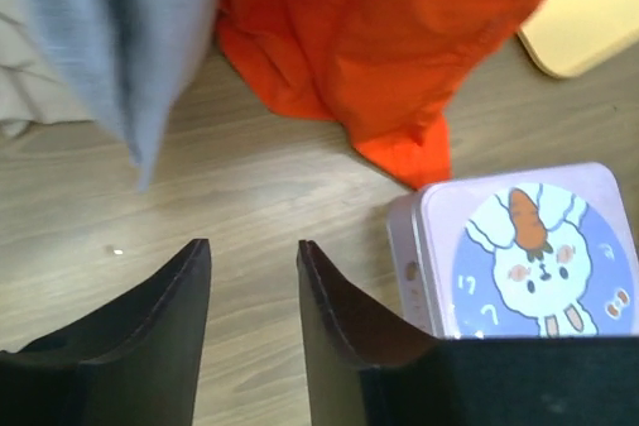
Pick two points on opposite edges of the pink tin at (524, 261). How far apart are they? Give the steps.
Physical size ≈ 18.8 cm
Edges: (398, 278), (632, 247)
Apparent size = √((632 − 398)² + (278 − 247)²) = 236 px
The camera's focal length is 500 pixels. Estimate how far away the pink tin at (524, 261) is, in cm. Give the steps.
Depth = focal length × physical size ÷ apparent size = 500 × 18.8 ÷ 236 = 39.8 cm
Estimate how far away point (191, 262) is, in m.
0.122
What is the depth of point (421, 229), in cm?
35.3
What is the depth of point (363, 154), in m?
0.409
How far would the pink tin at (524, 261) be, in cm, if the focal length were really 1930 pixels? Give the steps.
Depth = focal length × physical size ÷ apparent size = 1930 × 18.8 ÷ 236 = 153.7 cm
